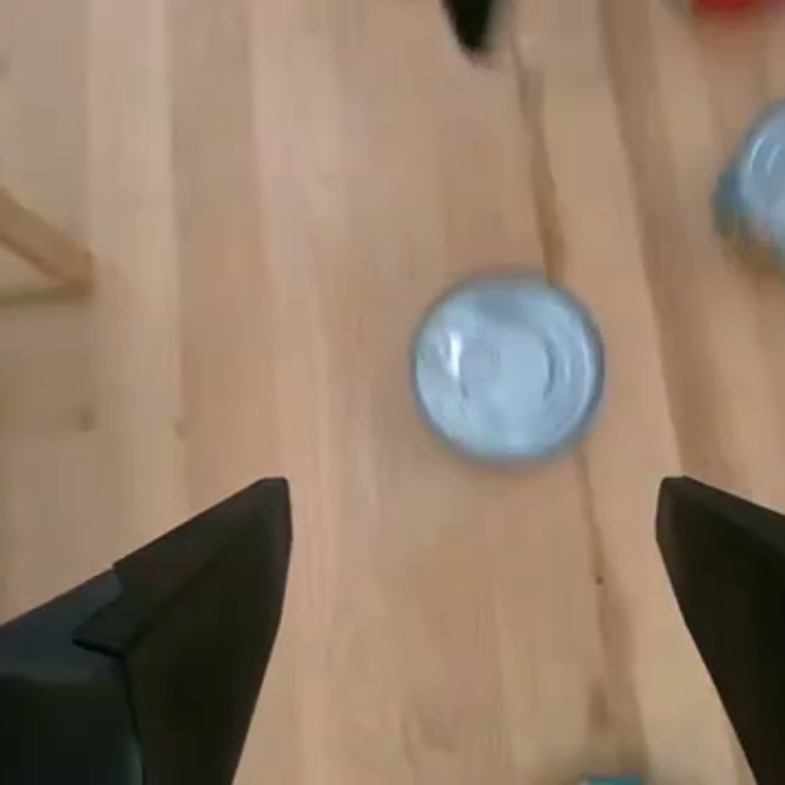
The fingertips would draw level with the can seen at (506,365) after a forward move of 203 mm.
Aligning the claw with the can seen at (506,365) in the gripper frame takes 32 mm right and 37 mm down.
